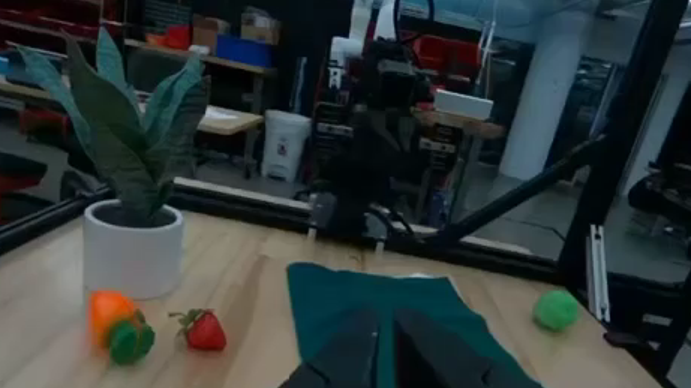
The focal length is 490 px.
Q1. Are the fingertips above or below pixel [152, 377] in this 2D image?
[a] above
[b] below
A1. a

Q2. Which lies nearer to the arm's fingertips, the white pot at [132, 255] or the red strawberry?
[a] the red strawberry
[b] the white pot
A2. a

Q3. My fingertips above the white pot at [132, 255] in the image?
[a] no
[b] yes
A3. a

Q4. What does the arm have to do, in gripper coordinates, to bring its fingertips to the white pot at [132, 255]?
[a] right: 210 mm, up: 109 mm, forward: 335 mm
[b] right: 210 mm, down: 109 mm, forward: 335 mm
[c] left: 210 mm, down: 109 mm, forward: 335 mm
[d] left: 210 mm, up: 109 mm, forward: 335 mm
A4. c

